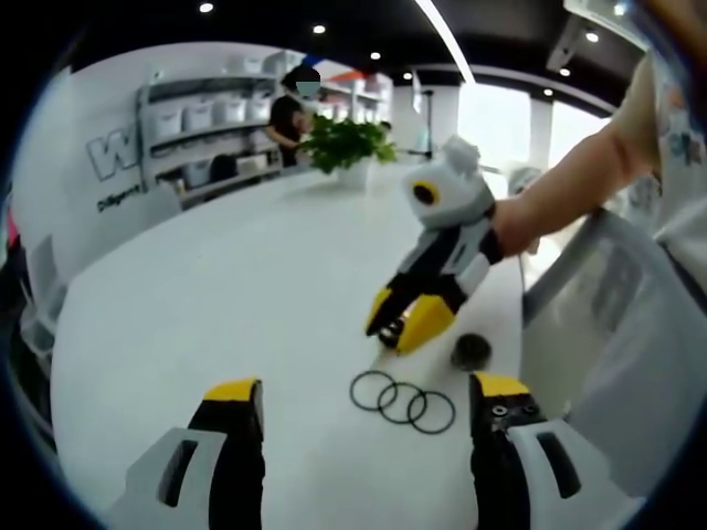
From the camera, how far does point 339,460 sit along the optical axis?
13.9 cm

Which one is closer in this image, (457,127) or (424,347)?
(424,347)

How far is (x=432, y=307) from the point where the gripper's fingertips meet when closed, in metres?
0.073

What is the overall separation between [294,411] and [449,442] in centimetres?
13.6

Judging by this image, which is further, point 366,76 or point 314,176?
point 366,76

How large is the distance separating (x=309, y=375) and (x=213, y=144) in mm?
2800

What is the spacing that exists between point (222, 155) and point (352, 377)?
2.284 meters

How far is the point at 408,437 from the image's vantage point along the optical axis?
0.155m

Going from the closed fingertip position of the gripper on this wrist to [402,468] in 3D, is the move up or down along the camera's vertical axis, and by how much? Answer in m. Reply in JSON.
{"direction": "down", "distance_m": 0.093}

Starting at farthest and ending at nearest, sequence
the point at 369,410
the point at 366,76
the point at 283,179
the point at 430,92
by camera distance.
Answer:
the point at 366,76, the point at 430,92, the point at 283,179, the point at 369,410

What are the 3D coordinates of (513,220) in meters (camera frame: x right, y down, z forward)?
(0.158, -0.054, 0.206)

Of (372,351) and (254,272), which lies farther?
(254,272)

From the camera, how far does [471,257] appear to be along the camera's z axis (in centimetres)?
16.9

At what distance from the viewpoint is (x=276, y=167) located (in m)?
2.276

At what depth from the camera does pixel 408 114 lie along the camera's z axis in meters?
4.119

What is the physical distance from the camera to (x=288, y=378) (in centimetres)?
20.7

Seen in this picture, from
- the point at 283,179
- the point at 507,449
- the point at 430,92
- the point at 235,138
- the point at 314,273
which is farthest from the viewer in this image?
the point at 235,138

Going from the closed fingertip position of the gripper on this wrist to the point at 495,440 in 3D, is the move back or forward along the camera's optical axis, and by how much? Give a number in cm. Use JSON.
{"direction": "back", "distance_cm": 6.3}

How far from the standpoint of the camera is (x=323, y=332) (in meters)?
0.261

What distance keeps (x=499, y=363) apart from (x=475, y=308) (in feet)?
0.305

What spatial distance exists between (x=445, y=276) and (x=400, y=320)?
9.1 centimetres

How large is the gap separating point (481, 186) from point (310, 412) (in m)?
0.250

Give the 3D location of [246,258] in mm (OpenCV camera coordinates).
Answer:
(-222, -25, 415)

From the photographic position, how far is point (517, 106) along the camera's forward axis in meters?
3.134

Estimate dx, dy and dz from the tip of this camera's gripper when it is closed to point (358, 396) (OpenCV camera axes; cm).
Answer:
(-0.7, 5.4, 7.6)

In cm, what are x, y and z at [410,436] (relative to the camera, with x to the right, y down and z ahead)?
(3.9, 13.5, 15.6)

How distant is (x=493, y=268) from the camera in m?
0.373
